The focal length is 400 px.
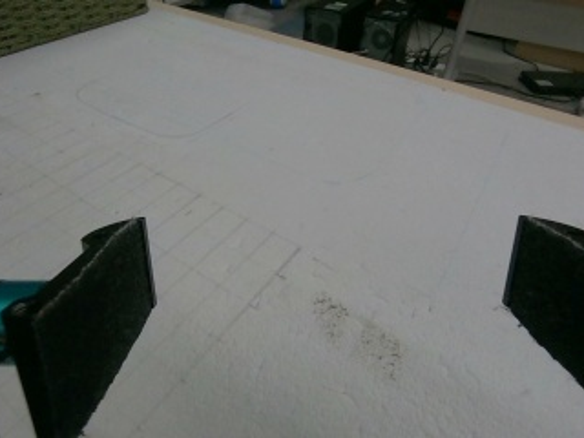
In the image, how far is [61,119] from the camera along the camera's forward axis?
0.321 meters

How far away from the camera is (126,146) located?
296mm

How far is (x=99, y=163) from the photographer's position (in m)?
0.279

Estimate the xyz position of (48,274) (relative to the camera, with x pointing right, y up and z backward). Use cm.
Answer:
(-12.9, -2.9, -20.7)

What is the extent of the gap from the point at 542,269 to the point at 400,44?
182.6 centimetres

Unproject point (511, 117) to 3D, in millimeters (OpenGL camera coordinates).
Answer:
(197, 91, -357)

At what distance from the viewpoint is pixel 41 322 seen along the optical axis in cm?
5.4

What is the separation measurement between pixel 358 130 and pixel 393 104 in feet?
0.196

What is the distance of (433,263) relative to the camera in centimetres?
22.5

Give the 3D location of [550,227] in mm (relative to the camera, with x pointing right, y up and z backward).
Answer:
(52, -2, -80)

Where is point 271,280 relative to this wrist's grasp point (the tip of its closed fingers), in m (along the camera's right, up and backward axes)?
(-0.018, -0.026, -0.098)

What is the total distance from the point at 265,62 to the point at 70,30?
0.781 feet

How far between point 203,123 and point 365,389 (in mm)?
241

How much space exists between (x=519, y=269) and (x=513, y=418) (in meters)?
0.114

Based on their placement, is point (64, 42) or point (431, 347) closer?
point (431, 347)

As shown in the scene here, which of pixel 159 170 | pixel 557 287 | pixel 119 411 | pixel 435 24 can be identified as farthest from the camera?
pixel 435 24

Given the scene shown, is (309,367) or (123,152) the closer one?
(309,367)

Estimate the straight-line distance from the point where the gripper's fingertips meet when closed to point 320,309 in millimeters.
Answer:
95

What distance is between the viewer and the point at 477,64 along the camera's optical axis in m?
2.104

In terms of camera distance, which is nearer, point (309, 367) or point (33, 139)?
point (309, 367)

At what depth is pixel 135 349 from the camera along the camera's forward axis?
0.179 metres

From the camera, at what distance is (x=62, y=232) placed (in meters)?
0.229

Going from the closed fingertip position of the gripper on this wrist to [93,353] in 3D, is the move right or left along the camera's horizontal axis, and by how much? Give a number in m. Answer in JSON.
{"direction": "left", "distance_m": 0.041}

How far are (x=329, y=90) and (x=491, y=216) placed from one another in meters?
0.196

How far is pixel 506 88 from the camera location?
6.256ft

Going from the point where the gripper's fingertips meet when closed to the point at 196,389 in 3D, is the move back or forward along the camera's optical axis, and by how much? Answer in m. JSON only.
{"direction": "forward", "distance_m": 0.055}

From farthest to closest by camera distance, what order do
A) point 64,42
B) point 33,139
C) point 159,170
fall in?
point 64,42
point 33,139
point 159,170
